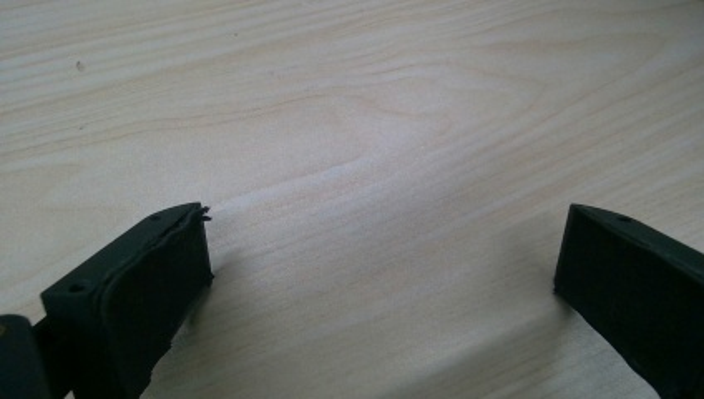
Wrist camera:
Q: depth of the spot at pixel [664, 334]
Measure in centimeters.
A: 6.0 centimetres.
Q: How far off is the spot at pixel [266, 57] from whoever took this picture, in centimeters?
A: 13.3 centimetres.
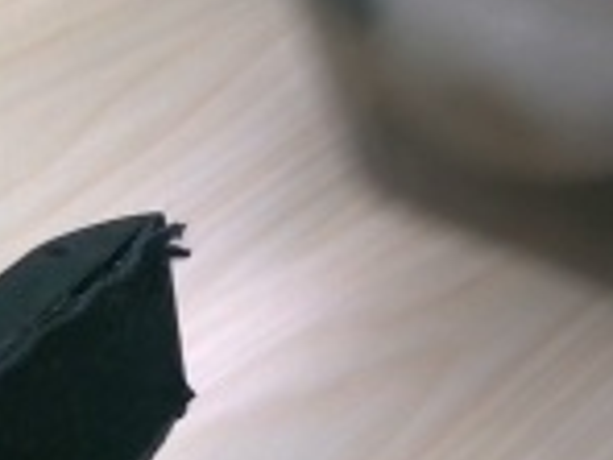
Q: depth of the spot at pixel [354, 449]
Measure in centimeters.
A: 23.5 centimetres.
Q: How far off is the spot at pixel [358, 93] from whoever took this picture, in centimeters?
A: 22.7 centimetres.
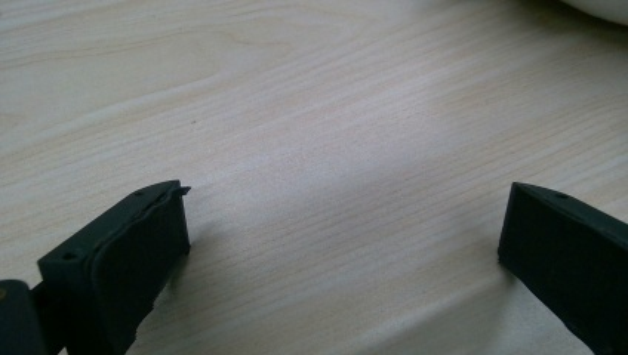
Q: depth of the spot at pixel [111, 101]
Measure in centimeters.
A: 12.3 centimetres.
Q: How far off is the spot at pixel [301, 111] from whoever took this picture, in centimeters?
A: 12.0 centimetres.
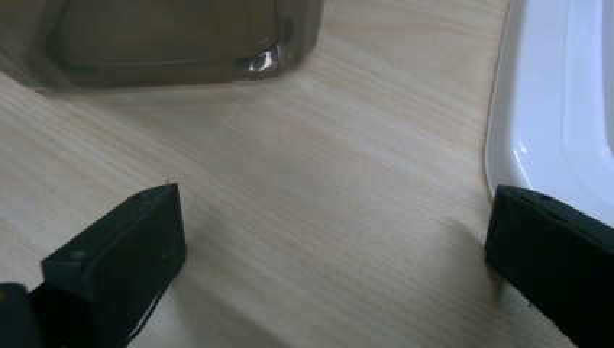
Q: depth of the spot at pixel [362, 170]
Measure in centimeters.
A: 10.9 centimetres.
Q: How far off is the spot at pixel [601, 119] from whoever took this picture, in centimeters?
A: 11.5 centimetres.
